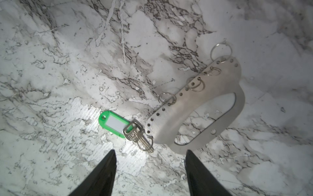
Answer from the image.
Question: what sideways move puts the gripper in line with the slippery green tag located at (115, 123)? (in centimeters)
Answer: Should be 4.9 centimeters to the left.

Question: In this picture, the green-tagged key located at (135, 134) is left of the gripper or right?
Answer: For the green-tagged key located at (135, 134), it's left.

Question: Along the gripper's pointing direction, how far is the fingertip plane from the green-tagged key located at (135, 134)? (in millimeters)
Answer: Around 54 millimeters to go.

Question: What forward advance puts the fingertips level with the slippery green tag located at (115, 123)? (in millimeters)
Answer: Roughly 57 millimeters.

